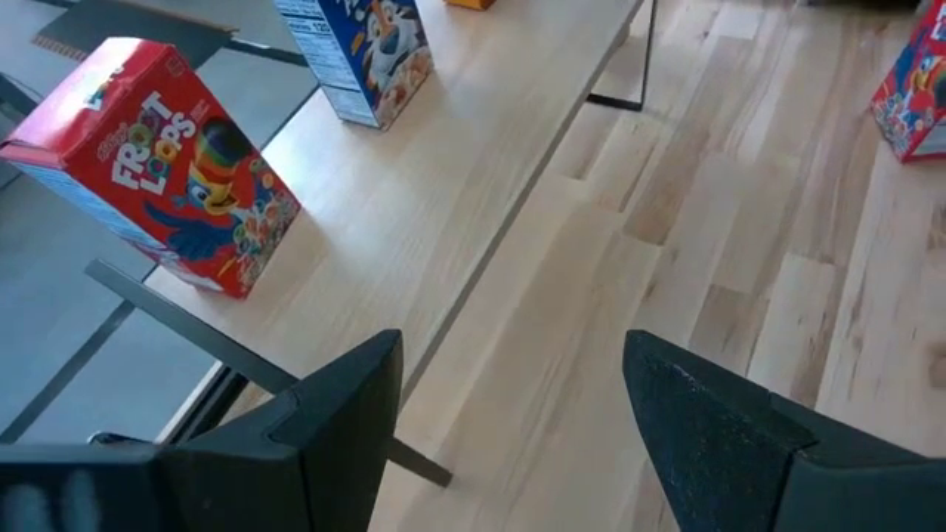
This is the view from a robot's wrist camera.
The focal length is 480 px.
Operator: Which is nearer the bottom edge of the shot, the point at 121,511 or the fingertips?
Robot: The point at 121,511
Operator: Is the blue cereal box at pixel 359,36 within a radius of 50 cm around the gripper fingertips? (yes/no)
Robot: Yes
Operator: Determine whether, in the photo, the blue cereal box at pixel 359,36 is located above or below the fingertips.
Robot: Above
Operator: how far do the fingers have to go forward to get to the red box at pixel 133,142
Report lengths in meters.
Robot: 0.114 m
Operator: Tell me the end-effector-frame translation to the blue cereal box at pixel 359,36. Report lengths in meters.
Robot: 0.079 m to the left, 0.089 m up and 0.214 m forward
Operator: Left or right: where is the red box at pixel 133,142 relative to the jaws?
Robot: Left
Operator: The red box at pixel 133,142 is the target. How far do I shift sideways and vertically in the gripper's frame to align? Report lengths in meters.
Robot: 0.158 m to the left and 0.037 m up
